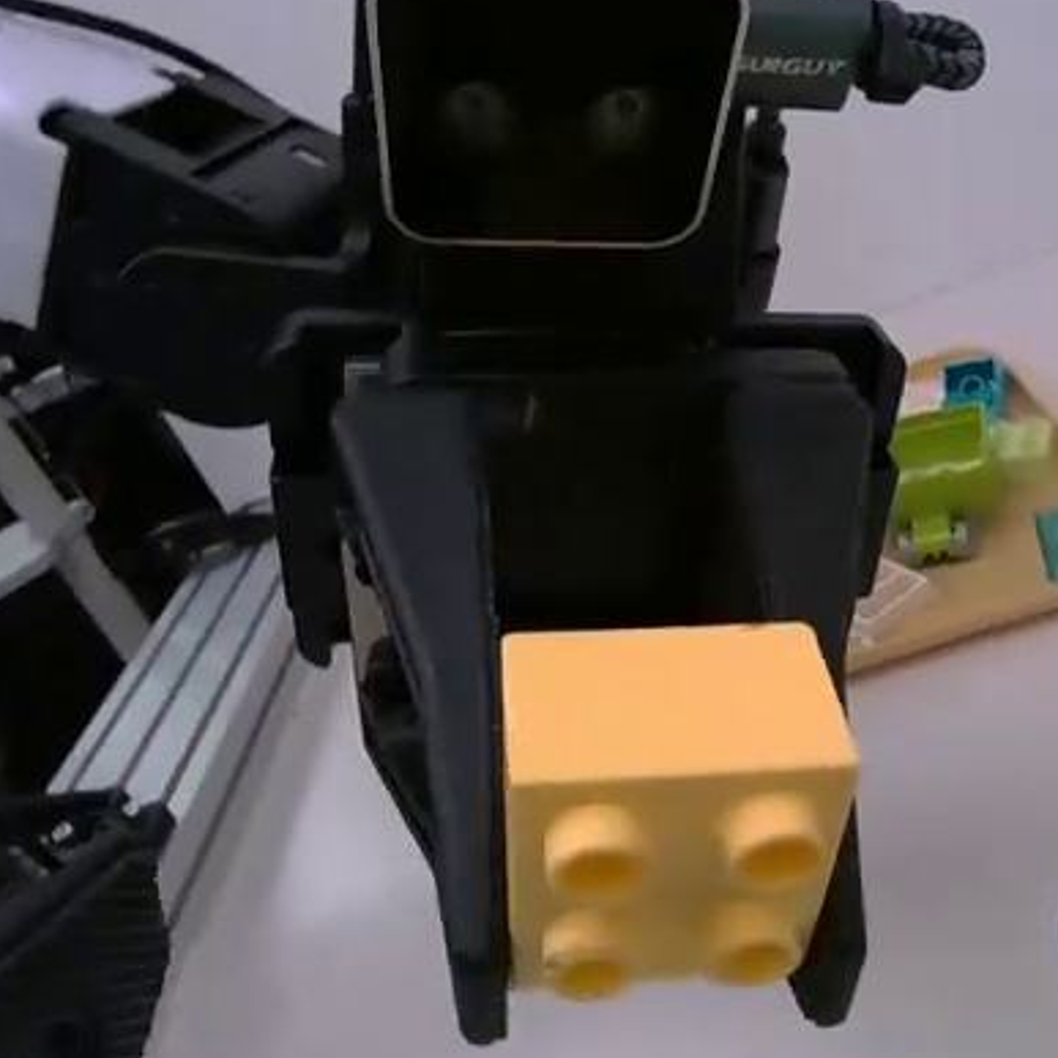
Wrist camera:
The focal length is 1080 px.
the studded block_width - 3.1 centimeters
the studded block camera range - 9.6 centimeters
